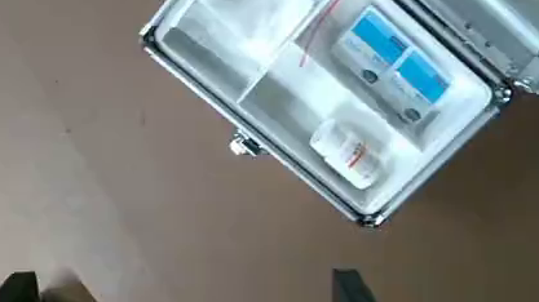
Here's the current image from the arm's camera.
Would the gripper have to move left or right to meet the small white bottle at x=347, y=152? Answer in a sentence. Answer: Relative to the end effector, the small white bottle at x=347, y=152 falls on the right.
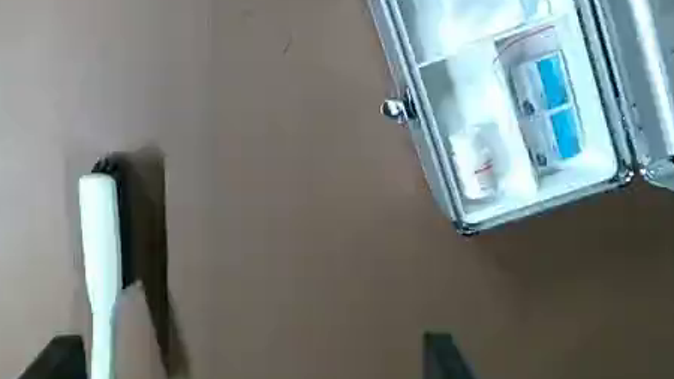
Would the gripper have to move left or right to meet the open silver case at x=515, y=59? Answer in a sentence. Answer: Relative to the end effector, the open silver case at x=515, y=59 falls on the right.
